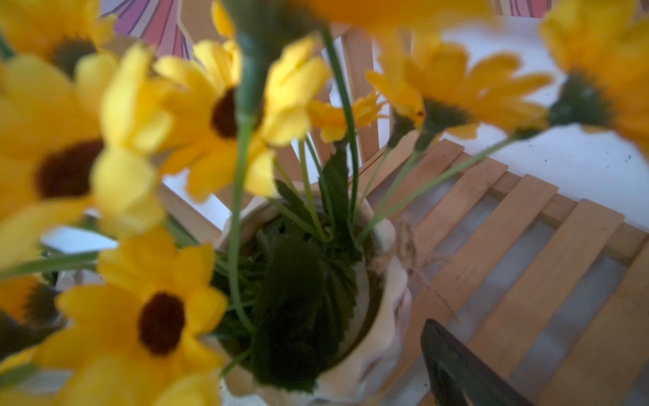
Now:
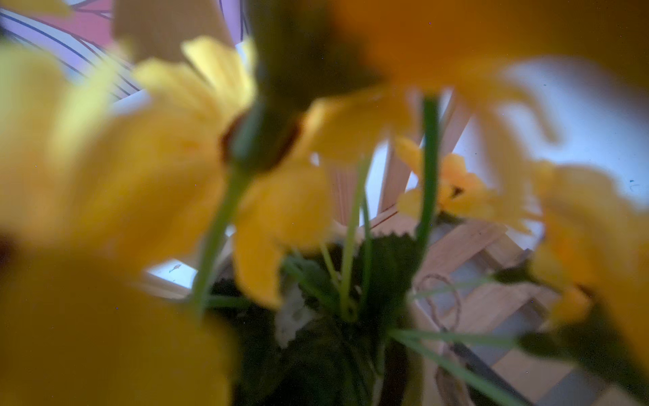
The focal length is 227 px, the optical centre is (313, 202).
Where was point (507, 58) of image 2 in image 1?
out of view
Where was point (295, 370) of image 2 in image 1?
on the gripper
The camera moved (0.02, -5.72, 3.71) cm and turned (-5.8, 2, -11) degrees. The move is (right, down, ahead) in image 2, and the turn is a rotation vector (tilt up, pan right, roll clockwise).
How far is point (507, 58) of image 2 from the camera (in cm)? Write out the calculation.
Same point in image 1: out of view, so can't triangulate
Depth by eye ≈ 4.0 cm
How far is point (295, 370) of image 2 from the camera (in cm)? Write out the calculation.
Same point in image 1: it moves with the camera, so can't triangulate
Depth by eye ≈ 6.7 cm
